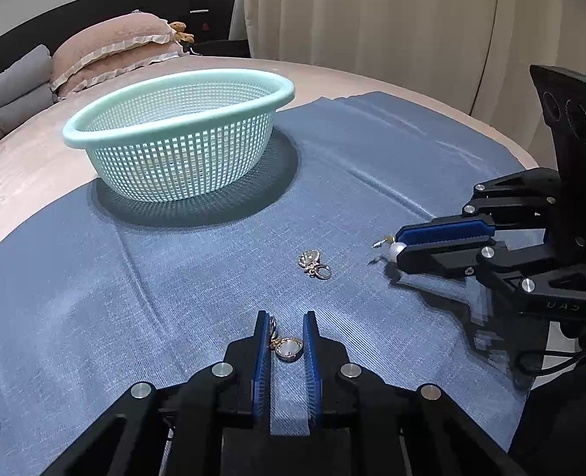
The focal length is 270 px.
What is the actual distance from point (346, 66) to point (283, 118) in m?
1.115

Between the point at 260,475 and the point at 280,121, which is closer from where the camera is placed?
the point at 260,475

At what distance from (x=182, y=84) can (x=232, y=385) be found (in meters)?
0.316

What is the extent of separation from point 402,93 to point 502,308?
59.2 centimetres

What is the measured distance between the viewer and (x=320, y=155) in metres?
0.257

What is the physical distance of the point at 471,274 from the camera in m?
0.108

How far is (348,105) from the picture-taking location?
362 millimetres

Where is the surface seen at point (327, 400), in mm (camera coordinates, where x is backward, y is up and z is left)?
(-66, -47, -10)

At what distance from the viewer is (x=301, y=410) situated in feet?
0.325

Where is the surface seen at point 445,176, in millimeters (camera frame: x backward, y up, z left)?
(-259, 71, -174)

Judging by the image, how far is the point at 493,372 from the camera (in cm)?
11.3

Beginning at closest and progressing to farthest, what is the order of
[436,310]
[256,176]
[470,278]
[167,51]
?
[436,310]
[470,278]
[256,176]
[167,51]

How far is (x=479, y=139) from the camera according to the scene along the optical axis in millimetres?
357

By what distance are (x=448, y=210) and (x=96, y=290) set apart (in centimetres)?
28.6

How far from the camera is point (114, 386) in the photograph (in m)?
0.093

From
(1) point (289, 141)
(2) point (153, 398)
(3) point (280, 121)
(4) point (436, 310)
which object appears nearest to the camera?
(2) point (153, 398)

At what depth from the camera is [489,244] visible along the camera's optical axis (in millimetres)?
105

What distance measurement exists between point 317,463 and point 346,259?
0.394 feet

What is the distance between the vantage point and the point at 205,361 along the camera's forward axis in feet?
0.364

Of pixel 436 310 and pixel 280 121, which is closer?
pixel 436 310

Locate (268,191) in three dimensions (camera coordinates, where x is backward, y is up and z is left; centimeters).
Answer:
(-21.0, 3.7, 1.9)

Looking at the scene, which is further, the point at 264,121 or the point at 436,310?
the point at 264,121

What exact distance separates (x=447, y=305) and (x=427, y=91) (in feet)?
3.707
